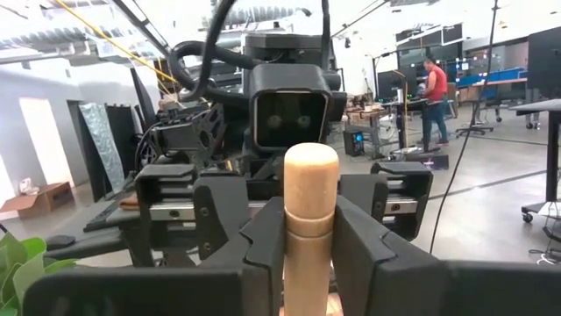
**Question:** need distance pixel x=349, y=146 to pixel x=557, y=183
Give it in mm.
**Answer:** distance from pixel x=349, y=146 to pixel x=557, y=183 is roughly 3394 millimetres

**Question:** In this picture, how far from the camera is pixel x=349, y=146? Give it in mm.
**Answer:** From where the picture was taken, pixel x=349, y=146 is about 5590 millimetres away.

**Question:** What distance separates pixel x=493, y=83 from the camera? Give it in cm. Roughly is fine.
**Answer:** In camera coordinates, pixel x=493, y=83 has a depth of 593 centimetres.

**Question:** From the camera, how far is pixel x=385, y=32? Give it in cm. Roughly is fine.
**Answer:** In camera coordinates, pixel x=385, y=32 has a depth of 565 centimetres.

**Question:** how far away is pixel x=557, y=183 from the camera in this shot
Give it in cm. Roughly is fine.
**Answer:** The estimated depth of pixel x=557, y=183 from the camera is 236 centimetres.

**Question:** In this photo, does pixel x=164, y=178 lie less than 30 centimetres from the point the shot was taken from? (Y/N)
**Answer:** Y

